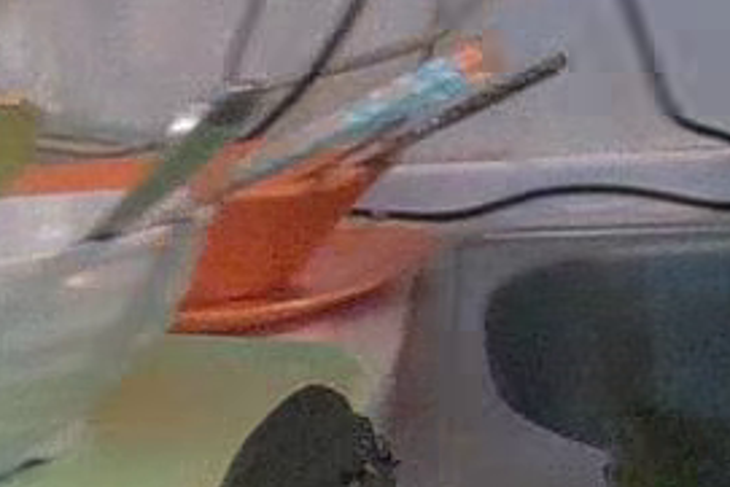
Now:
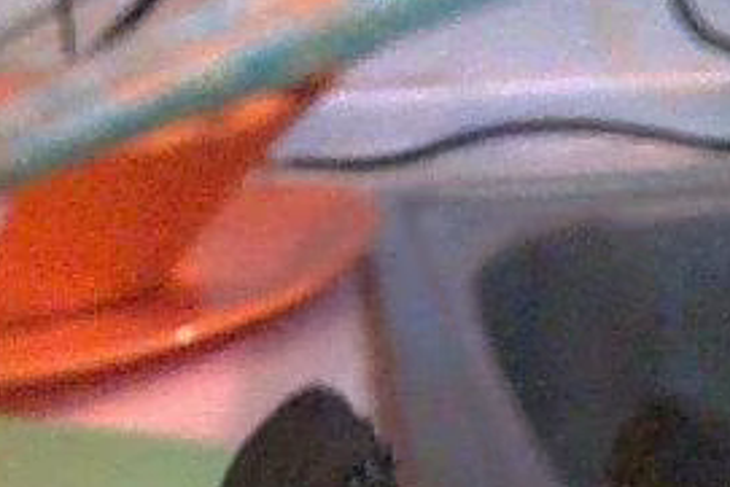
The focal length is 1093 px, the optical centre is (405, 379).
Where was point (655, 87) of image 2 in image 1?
[663, 161]
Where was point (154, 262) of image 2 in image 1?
[279, 269]
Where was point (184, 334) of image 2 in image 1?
[292, 309]
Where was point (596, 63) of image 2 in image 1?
[619, 143]
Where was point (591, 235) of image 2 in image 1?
[593, 266]
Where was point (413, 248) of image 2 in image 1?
[457, 270]
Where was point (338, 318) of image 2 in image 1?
[392, 307]
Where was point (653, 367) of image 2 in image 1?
[642, 365]
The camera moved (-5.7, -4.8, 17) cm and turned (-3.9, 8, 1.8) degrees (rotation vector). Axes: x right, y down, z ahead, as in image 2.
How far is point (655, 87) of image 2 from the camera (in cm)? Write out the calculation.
Match in image 1: (663, 161)
Lens distortion: small
Corrected for the turn = (663, 161) rotated by (3.9, -8, -1.8) degrees = (501, 83)
Disparity in x = 501 - 655 = -154 px
Pixels from centre = 501 - 405 = 96 px
Depth = (focal length * move right - pixels from centre * move ahead) / disparity = (1093 * (-5.7) - 96 * 17) / (-154) = (-6230.1 - 1632) / (-154) = -7862.1 / (-154) = 51.1 cm
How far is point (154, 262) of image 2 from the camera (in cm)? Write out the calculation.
Match in image 1: (279, 269)
Lens distortion: small
Corrected for the turn = (279, 269) rotated by (3.9, -8, -1.8) degrees = (114, 196)
Disparity in y = 196 - 262 = -66 px
Pixels from centre = 196 - 379 = -183 px
Depth = (focal length * move down - pixels from centre * move ahead) / disparity = (1093 * (-4.8) - (-183) * 17) / (-66) = (-5246.4 - (-3111)) / (-66) = -2135.4 / (-66) = 32.4 cm
